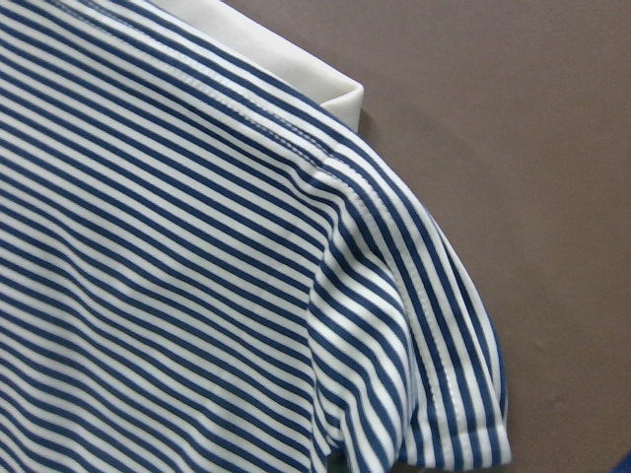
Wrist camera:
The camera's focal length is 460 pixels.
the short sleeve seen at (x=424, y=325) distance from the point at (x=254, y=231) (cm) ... 8.1
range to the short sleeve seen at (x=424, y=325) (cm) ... 18.5
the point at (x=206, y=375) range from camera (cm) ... 20.4
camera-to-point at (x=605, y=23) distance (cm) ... 20.1
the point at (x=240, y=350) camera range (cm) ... 20.3
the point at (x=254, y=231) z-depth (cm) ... 19.8
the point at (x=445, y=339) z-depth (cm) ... 18.4
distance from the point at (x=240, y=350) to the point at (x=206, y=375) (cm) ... 1.9
